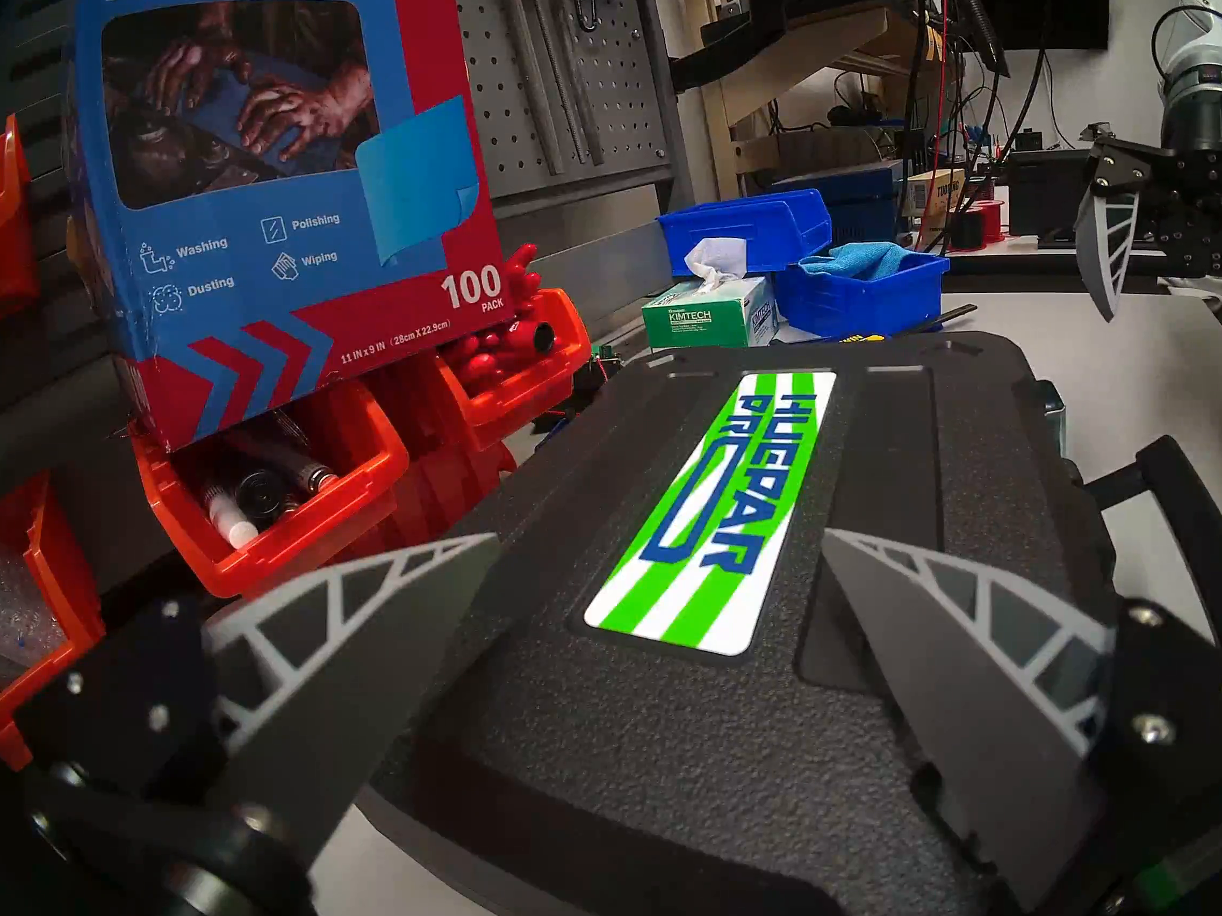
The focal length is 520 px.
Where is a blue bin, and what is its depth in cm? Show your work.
Position in the image: (829, 305)
Edges: (779, 308), (941, 289)
Apparent size = √((941 − 779)² + (308 − 289)²) = 163 px
True size ≈ 18.2 cm
Depth = focal length × true size ÷ apparent size = 520 × 18.2 ÷ 163 = 58.1 cm
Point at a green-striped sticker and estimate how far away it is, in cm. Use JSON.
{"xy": [690, 579], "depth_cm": 12.7}
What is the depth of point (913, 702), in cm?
7.7
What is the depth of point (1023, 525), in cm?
11.8
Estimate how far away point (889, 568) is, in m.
0.09
